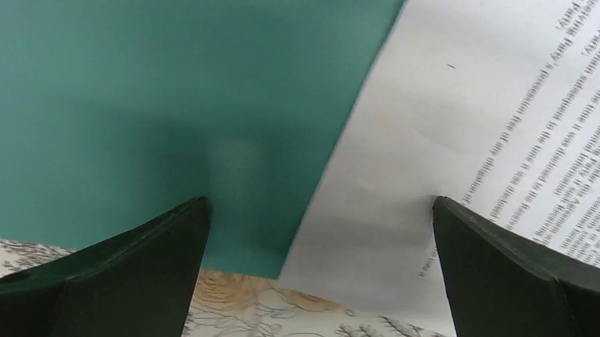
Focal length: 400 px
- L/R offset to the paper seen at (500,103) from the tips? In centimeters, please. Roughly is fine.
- 6 centimeters right
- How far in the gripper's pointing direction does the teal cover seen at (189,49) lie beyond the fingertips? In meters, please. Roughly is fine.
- 0.03 meters
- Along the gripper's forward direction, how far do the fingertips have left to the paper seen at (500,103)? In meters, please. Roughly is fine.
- 0.02 meters
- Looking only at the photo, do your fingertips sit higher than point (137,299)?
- yes
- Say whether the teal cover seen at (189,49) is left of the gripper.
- yes
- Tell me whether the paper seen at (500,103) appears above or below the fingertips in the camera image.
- above
